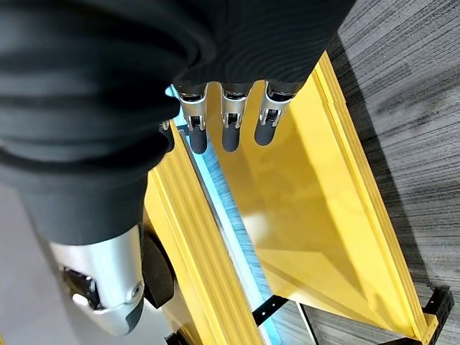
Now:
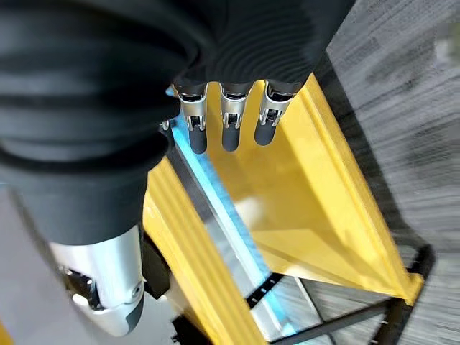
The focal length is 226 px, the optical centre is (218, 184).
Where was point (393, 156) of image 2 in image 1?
[414, 186]
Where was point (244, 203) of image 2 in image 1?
[252, 218]
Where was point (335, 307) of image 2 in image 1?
[336, 341]
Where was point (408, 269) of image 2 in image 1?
[423, 309]
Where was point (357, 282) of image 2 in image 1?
[368, 317]
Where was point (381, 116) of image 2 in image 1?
[406, 144]
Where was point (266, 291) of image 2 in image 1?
[266, 315]
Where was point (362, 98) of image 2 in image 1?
[387, 124]
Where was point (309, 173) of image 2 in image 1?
[327, 194]
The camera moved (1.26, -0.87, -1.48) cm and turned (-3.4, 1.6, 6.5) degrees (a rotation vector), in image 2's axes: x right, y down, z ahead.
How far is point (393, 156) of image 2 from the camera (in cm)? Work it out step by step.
In image 1: (414, 186)
Lens distortion: small
With the camera's turn undone = (414, 186) rotated by (3.4, -1.6, -6.5) degrees = (402, 151)
Parallax in x = 402 - 393 = 9 px, too small to triangulate
Depth by eye ~ 51.2 cm
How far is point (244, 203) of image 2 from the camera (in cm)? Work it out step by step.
In image 1: (252, 218)
Lens distortion: small
With the camera's turn undone = (252, 218) rotated by (3.4, -1.6, -6.5) degrees = (248, 201)
Parallax in x = 248 - 244 = 4 px, too small to triangulate
Depth by eye ~ 73.1 cm
